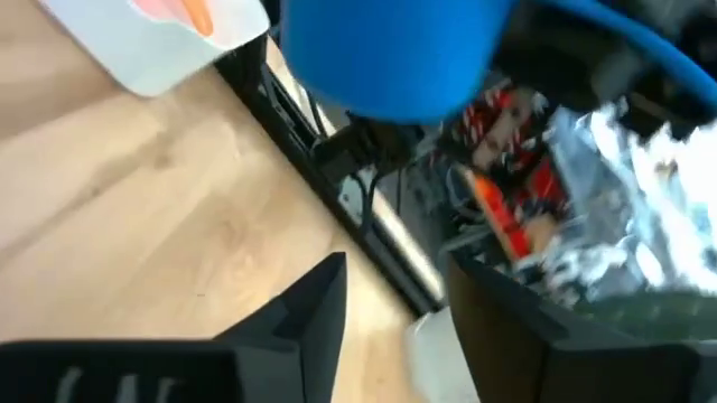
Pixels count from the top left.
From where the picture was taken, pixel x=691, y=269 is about 12.6 feet away.
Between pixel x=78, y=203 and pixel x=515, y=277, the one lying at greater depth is pixel x=515, y=277.
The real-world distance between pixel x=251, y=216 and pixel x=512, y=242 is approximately 11.3 feet.
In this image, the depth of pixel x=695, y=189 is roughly 12.6 feet.
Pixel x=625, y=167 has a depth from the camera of 13.5 feet.
